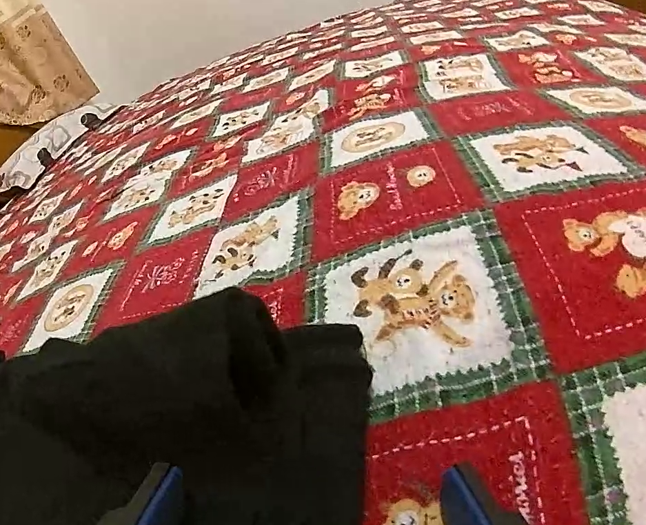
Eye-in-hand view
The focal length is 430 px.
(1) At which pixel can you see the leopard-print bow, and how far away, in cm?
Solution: I'd need a view that shows the leopard-print bow, and this one doesn't.
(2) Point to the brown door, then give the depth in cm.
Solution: The camera can't see the brown door from here.
